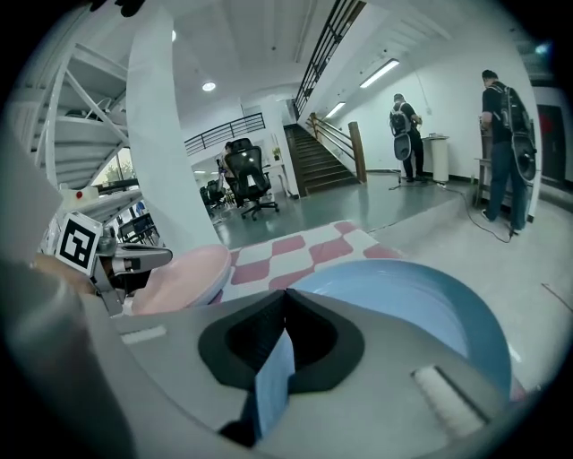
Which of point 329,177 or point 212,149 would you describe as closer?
point 329,177

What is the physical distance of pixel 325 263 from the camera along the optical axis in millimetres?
236

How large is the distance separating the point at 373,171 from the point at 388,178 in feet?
4.696

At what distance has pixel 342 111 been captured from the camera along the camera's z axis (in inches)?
148.75

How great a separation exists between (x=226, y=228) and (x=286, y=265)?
2062mm

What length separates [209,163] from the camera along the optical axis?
5360mm

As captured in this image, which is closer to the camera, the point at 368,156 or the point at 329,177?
the point at 329,177

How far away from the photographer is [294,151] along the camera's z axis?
7.564ft

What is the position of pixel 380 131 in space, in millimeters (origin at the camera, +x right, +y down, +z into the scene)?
(2483, -2434, 2752)

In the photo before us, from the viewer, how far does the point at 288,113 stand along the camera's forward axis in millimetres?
5479

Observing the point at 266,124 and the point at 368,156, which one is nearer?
the point at 368,156

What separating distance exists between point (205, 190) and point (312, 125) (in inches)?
184.65

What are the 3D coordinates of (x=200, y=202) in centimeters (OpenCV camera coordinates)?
(-55.7, -13.2, 76.9)

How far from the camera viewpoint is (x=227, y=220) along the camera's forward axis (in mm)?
2544

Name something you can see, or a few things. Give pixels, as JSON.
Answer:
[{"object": "blue plate", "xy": [421, 305]}]

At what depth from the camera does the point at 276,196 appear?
333.7cm

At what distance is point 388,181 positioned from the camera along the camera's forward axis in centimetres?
219.6

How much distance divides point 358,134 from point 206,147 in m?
5.994
